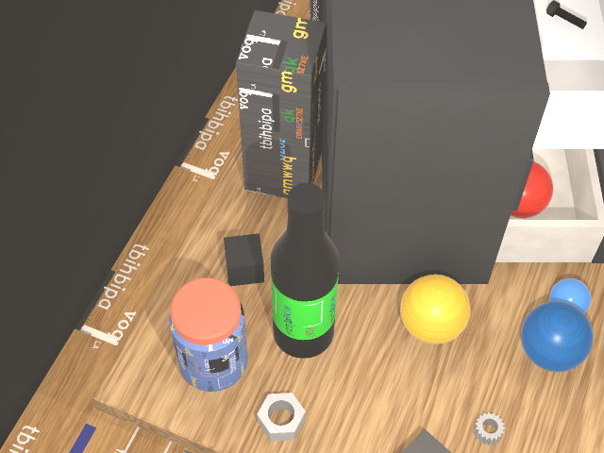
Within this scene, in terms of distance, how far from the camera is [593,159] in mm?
1028

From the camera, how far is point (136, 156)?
1.791 m

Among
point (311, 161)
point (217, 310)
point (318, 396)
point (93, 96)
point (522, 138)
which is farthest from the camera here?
point (93, 96)

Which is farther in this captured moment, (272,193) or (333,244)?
(272,193)

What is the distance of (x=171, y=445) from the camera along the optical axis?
1685 millimetres

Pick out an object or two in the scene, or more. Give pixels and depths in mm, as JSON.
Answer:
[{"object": "bottle", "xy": [304, 276], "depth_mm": 869}, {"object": "ball", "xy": [572, 293], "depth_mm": 990}]

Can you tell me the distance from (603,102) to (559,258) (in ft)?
0.803

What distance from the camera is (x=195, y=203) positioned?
76.50 inches

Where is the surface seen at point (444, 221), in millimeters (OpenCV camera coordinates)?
(131, -5, 941)

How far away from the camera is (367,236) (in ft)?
3.158

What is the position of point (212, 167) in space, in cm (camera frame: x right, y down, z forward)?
(-17.2, -11.4, 198.8)

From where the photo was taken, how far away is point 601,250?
1018 mm

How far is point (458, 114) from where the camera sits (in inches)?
31.91

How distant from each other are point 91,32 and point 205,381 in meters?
0.707

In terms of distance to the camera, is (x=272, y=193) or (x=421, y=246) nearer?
(x=421, y=246)

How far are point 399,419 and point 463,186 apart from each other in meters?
0.231

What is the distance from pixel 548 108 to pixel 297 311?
0.278 metres

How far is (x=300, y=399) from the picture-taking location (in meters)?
0.971
